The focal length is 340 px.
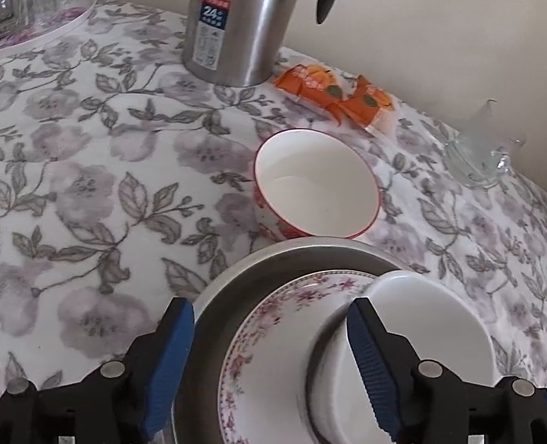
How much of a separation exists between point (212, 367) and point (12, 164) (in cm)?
27.9

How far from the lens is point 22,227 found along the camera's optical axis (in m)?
0.24

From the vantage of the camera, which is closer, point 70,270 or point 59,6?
point 70,270

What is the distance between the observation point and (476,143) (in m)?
0.40

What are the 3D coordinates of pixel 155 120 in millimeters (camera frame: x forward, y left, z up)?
(329, 125, 107)

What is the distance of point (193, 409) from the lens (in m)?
0.17

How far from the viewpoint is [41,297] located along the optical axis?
218 mm

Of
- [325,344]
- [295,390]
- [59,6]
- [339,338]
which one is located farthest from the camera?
[59,6]

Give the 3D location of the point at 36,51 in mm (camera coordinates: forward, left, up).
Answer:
(350, 344, 248)

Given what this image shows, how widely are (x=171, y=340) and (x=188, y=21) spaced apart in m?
0.39

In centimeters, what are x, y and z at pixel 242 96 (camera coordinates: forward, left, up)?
(39.5, 3.8, 15.5)

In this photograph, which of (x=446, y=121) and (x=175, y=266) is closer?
(x=175, y=266)

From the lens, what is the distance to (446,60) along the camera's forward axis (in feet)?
1.50

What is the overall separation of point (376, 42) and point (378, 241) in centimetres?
34.1

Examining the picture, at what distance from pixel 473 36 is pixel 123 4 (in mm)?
595

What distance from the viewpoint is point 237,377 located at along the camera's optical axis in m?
0.20

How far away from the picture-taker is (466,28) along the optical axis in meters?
0.40

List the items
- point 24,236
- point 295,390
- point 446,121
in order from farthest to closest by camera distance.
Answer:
point 446,121
point 24,236
point 295,390

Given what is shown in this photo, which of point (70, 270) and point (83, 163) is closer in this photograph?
point (70, 270)

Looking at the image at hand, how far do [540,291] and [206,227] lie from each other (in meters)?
0.48

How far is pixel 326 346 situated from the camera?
165 mm

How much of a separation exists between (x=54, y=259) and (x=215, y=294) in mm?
151

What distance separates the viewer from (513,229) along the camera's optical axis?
0.42 metres
